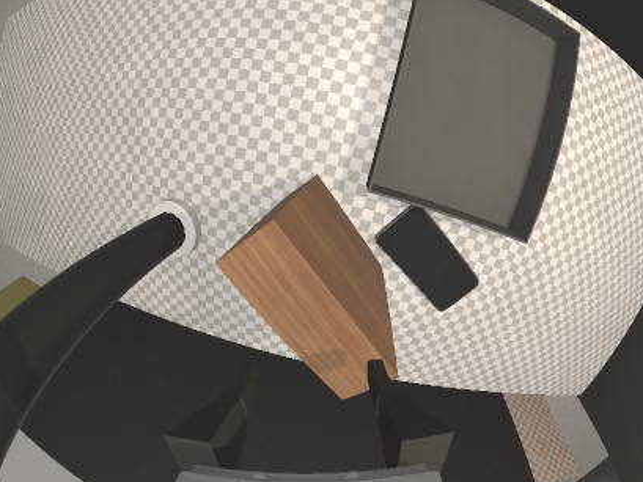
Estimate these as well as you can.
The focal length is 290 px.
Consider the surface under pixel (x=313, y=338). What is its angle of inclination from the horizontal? 0°.
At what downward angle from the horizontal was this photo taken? 69°.
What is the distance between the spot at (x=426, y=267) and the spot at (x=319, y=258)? 8.9 inches.
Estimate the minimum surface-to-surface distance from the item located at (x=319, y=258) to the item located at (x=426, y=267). 0.5 inches.
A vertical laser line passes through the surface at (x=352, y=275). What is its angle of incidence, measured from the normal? 90°.
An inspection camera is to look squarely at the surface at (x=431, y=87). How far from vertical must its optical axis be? 0°.
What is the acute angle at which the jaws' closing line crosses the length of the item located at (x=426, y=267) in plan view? 47°.
